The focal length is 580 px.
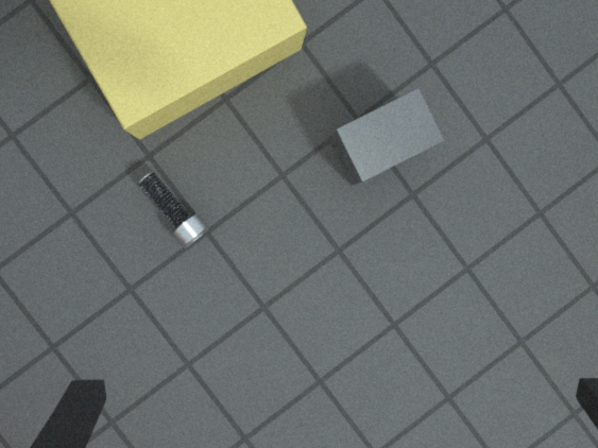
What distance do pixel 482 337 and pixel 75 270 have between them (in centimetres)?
19.9

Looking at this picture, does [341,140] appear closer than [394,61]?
Yes

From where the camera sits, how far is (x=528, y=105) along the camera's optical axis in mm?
287

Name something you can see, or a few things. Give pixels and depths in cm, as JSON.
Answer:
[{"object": "box", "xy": [173, 35], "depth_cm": 24.0}, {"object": "block", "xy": [385, 137], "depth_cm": 25.1}, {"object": "bolt", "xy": [173, 210], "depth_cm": 26.4}]

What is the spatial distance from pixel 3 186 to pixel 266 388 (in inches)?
6.14

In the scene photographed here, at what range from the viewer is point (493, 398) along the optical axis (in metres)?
0.287

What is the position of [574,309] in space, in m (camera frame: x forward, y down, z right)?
(0.289, 0.042, 0.136)

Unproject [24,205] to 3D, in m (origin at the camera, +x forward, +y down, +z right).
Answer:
(0.270, -0.009, -0.128)

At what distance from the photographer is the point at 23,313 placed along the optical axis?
0.270m

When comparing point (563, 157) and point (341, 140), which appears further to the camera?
point (563, 157)

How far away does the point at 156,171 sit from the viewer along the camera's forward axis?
0.274m

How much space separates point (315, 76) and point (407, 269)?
10.3 centimetres

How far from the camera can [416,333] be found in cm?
28.4

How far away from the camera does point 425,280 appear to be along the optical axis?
0.284 m

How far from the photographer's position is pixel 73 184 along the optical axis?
0.271 metres

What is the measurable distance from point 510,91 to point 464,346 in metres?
0.126

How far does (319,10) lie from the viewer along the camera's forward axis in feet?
0.914
